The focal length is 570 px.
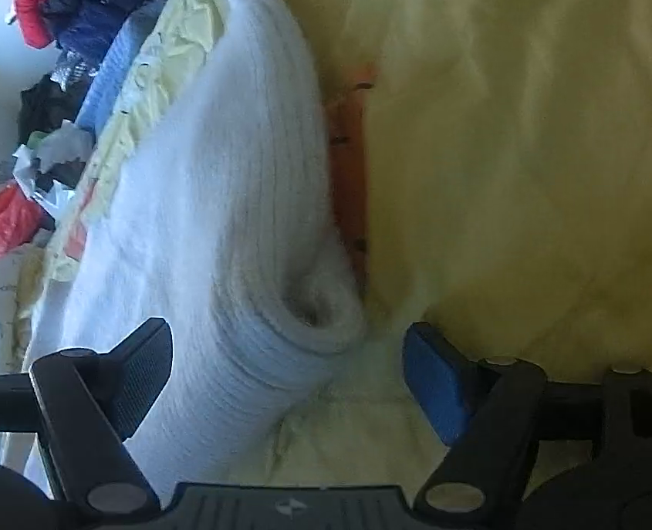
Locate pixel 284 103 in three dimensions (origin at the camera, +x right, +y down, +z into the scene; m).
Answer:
(-0.014, -0.055, 0.193)

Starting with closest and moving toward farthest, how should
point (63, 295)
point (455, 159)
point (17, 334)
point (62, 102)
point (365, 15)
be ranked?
point (455, 159), point (365, 15), point (63, 295), point (17, 334), point (62, 102)

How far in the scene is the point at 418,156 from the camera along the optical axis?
169 mm

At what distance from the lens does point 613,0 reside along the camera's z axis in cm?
11.9

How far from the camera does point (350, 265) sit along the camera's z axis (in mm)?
182

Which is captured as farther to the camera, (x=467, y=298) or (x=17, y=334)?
(x=17, y=334)

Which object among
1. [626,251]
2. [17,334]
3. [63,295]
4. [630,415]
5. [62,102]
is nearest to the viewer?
[630,415]

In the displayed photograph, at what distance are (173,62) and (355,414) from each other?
1.234 feet

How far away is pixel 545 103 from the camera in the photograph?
0.437ft

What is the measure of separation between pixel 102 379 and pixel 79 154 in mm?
879

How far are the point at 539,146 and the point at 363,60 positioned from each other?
97 millimetres

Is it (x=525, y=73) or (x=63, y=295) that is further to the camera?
(x=63, y=295)

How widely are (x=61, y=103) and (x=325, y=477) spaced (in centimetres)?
247.6

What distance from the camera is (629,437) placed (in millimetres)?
69

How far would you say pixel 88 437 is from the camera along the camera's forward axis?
70mm

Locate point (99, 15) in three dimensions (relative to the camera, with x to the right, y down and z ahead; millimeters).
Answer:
(-616, -674, 1387)

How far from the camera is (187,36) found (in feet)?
1.425

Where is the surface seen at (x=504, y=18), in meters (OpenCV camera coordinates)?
(0.052, -0.069, 0.150)

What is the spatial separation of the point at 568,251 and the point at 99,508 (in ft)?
0.344

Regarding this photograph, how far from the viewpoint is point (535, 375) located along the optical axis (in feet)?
0.299

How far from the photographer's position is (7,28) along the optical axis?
7.174 ft

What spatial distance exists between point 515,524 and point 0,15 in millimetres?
2773

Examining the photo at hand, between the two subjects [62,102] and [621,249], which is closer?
[621,249]
